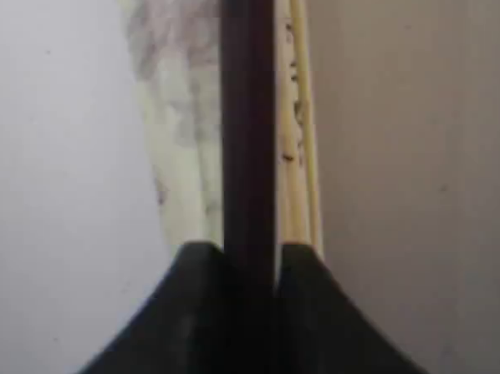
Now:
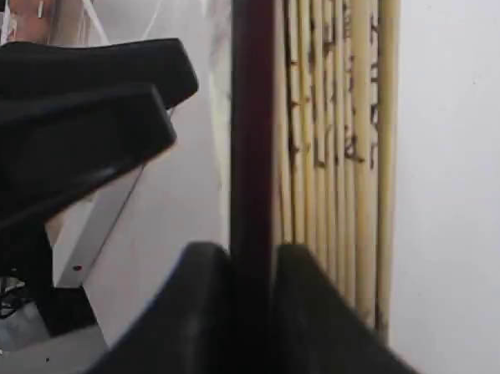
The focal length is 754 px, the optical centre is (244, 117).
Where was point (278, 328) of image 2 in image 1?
on the gripper
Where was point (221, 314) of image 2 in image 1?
on the gripper
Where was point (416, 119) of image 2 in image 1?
[70, 324]
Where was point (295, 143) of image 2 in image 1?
moved
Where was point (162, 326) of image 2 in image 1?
on the gripper
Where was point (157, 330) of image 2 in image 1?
on the gripper
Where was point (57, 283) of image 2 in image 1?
out of view
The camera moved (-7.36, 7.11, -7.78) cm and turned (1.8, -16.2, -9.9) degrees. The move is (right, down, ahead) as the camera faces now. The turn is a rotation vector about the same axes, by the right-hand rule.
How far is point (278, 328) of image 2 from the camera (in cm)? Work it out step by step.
In image 1: it moves with the camera, so can't triangulate
Estimated depth ≈ 10.0 cm
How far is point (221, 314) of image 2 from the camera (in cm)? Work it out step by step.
In image 1: it moves with the camera, so can't triangulate
Estimated depth ≈ 10.1 cm
